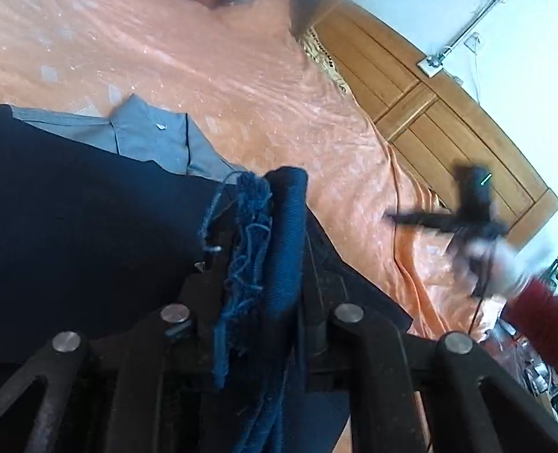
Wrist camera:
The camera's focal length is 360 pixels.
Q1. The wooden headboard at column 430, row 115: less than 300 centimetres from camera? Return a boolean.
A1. True

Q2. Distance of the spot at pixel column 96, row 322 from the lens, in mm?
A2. About 233 millimetres.

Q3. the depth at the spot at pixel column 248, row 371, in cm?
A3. About 9.5 centimetres.

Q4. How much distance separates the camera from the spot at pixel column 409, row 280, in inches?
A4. About 27.2 inches.

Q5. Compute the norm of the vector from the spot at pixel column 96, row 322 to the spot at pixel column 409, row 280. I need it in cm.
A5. About 60.8 centimetres.

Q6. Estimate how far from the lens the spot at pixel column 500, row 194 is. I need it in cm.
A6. About 117.3 centimetres.

